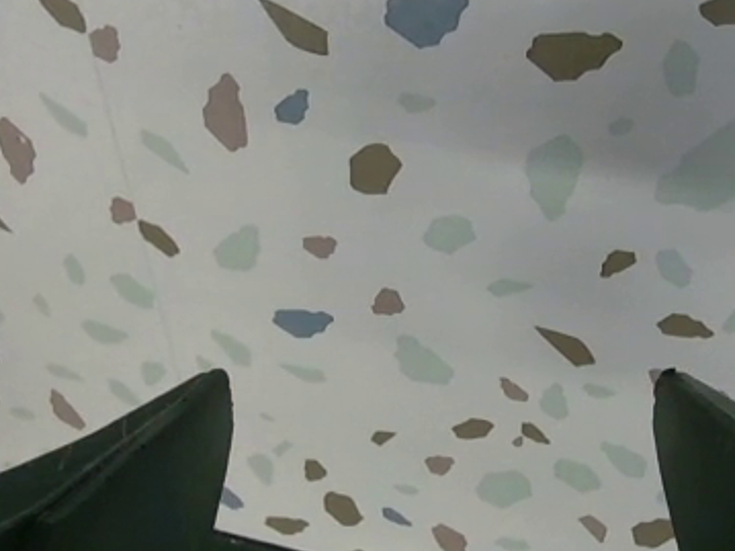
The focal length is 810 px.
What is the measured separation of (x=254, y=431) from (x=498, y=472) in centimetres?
8.6

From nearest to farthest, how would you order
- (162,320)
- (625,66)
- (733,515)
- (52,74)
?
(733,515) < (625,66) < (52,74) < (162,320)

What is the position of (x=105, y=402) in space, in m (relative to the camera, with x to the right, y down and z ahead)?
(-0.095, 0.046, 0.302)

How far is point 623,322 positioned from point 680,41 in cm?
7.5

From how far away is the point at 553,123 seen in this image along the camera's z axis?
17.7cm

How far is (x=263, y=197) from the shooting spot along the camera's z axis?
0.218 meters

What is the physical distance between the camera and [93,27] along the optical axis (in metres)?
0.204

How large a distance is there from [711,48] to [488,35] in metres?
0.046

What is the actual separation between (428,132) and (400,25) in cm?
2.5

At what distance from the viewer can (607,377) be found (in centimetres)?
21.5

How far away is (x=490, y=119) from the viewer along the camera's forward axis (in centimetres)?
18.1

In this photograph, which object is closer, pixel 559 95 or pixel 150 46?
pixel 559 95

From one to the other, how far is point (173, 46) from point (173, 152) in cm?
3.1

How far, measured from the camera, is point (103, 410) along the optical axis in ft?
1.003

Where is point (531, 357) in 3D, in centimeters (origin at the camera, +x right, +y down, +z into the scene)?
(4.5, 2.3, 22.0)

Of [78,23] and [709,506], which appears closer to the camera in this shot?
[709,506]

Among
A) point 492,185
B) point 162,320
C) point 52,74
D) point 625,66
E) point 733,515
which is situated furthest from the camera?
point 162,320

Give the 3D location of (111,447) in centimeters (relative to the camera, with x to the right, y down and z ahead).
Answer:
(-3.3, 2.2, 10.7)

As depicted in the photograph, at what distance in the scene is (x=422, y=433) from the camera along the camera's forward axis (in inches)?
10.01

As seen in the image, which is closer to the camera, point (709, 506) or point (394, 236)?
point (709, 506)

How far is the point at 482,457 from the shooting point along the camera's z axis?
25.2 cm

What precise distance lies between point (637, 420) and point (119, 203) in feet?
0.523

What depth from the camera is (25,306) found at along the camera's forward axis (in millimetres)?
283
